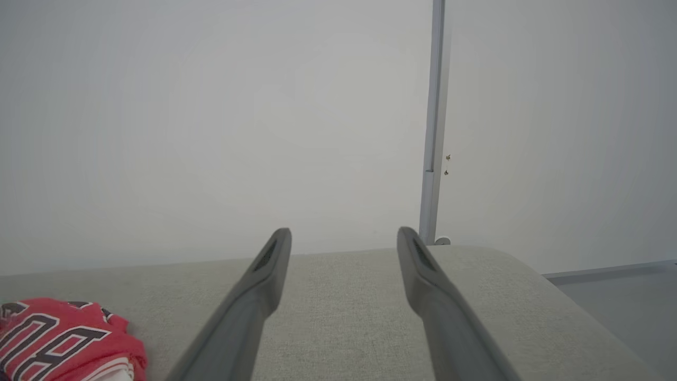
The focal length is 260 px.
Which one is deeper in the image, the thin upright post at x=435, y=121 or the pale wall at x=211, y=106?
the thin upright post

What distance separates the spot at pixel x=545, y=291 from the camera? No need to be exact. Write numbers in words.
fourteen inches

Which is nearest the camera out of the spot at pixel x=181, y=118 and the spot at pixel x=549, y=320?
the spot at pixel x=549, y=320

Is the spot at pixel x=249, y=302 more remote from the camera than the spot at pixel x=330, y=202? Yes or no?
no

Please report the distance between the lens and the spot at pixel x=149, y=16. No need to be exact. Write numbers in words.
eighteen inches

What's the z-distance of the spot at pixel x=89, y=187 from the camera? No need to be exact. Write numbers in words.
twenty-one inches

